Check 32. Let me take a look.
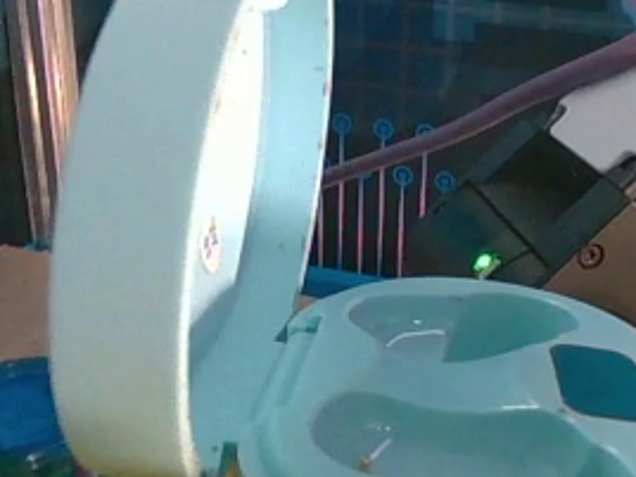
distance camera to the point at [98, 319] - 0.068 m
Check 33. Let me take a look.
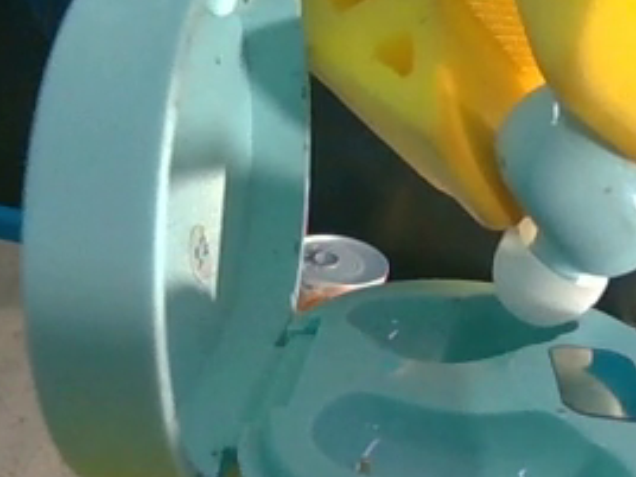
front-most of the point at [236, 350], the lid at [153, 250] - the lid at [153, 250]
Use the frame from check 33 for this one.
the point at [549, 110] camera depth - 0.083 m
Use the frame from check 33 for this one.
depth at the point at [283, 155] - 0.098 m
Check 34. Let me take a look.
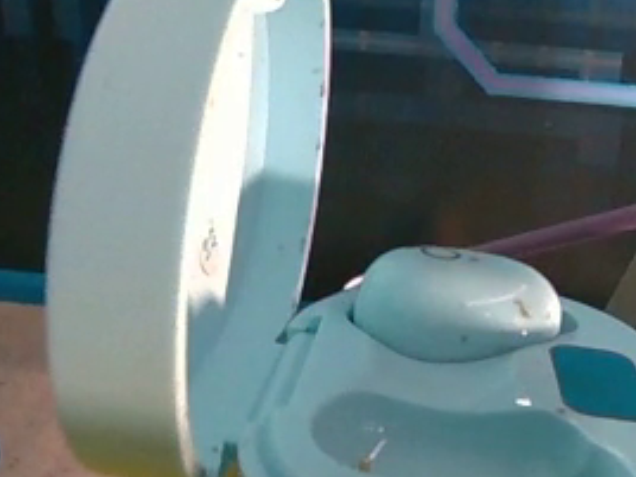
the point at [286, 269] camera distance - 0.103 m
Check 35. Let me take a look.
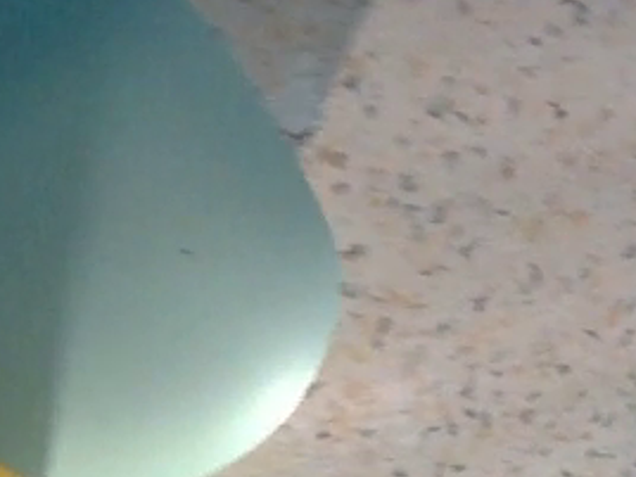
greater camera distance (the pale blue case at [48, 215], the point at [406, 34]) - the point at [406, 34]
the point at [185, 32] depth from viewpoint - 0.085 m
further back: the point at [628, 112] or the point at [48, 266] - the point at [628, 112]
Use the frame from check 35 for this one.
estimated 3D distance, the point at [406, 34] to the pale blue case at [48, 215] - 0.059 m
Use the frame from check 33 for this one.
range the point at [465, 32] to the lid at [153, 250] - 0.048 m
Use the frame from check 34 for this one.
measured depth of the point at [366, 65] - 0.749 m
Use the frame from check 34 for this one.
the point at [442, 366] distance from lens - 0.084 m
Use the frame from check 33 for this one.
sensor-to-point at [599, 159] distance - 0.082 m
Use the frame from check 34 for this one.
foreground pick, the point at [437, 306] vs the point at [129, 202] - the point at [129, 202]
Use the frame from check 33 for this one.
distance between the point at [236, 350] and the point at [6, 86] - 0.762 m
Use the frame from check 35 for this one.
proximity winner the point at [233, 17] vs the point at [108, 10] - the point at [108, 10]
